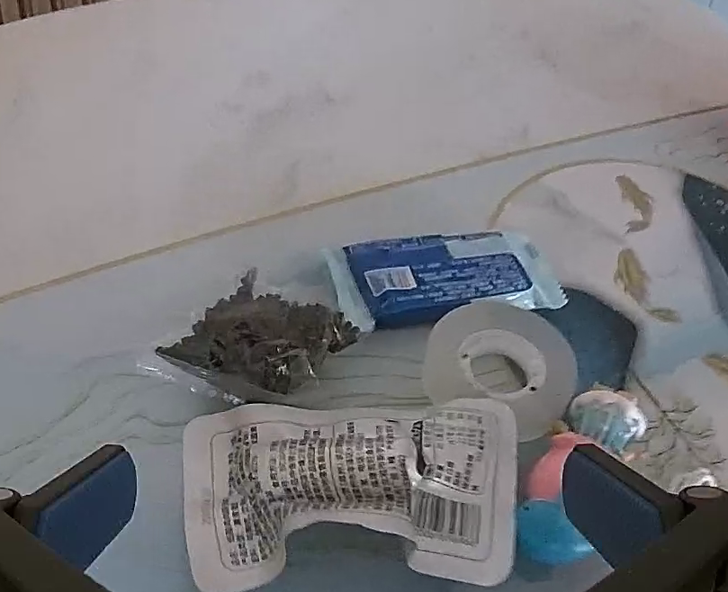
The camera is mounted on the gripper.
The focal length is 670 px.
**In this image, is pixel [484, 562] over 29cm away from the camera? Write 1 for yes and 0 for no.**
0

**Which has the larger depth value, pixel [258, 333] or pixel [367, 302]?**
pixel [367, 302]

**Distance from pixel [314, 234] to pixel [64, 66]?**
23.2cm

